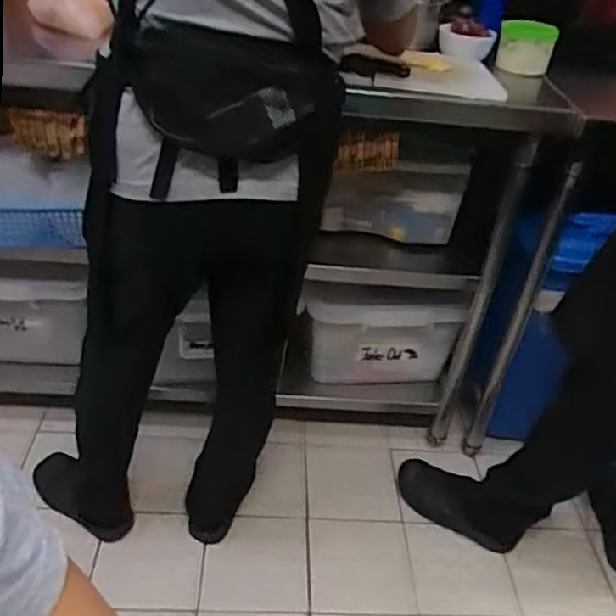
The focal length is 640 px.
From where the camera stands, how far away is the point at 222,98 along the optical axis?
0.751m

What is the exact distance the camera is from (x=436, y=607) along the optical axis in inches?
48.66

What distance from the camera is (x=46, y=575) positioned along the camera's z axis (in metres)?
0.300

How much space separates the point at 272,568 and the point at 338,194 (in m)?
0.742

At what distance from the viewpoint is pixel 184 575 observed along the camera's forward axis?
48.81 inches

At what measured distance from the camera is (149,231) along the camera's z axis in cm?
92.7

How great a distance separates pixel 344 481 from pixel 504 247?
625mm

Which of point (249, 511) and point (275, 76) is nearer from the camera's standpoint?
point (275, 76)

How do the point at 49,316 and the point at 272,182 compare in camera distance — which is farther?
the point at 49,316

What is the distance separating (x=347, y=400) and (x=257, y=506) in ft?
1.038

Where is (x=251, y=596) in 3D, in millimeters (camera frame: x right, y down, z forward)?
(-107, 548, 1207)

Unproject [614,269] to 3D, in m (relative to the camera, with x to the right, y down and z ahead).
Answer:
(0.517, -0.065, 1.071)

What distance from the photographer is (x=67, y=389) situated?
1421mm

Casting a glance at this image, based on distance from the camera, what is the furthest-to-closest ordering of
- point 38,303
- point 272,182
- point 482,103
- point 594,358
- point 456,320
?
point 456,320
point 38,303
point 594,358
point 482,103
point 272,182

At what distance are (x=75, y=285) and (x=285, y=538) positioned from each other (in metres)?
0.667

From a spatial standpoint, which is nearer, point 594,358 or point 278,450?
point 594,358

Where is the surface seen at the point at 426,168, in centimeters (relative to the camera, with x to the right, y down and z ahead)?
(22.7, -26.7, 121.8)

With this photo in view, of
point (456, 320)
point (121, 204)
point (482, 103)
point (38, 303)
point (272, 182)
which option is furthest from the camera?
point (456, 320)

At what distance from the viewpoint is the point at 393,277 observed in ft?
4.231

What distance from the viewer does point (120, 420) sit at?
120.8 centimetres

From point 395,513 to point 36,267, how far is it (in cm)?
90.5

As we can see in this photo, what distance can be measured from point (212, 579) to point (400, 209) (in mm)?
821

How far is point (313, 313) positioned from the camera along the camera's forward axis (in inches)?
54.62
